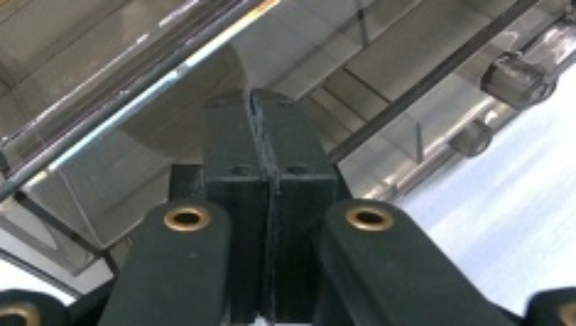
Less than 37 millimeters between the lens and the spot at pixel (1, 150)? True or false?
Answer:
false
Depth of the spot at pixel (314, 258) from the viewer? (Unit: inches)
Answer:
Approximately 3.3 inches.
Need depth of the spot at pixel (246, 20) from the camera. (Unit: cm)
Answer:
Maybe 8.7 centimeters.
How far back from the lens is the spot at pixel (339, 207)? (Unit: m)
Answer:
Looks like 0.082 meters.
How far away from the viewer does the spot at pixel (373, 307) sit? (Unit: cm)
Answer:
6.4 centimeters or so.
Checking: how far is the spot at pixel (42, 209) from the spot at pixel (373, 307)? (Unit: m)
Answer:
0.058 meters
